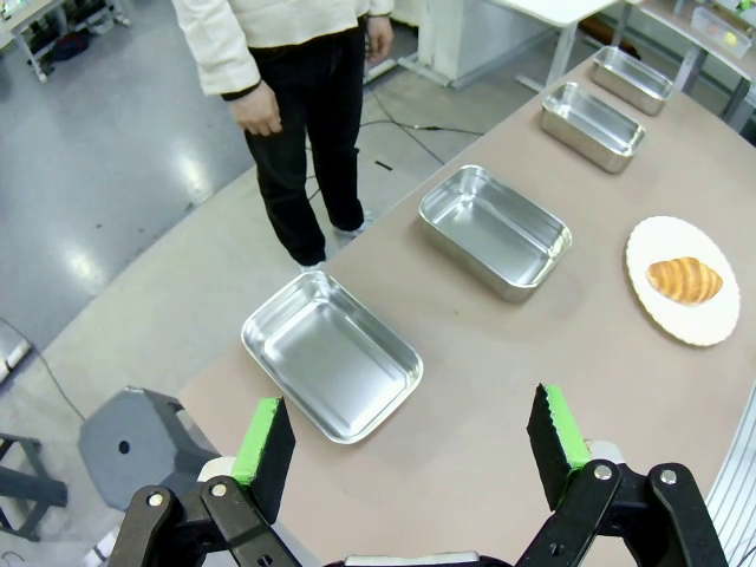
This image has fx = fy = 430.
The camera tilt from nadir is 29°.
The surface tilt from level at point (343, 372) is 2°.
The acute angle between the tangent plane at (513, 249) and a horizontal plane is 2°.
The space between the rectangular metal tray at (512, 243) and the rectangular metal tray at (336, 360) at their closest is 125 mm.
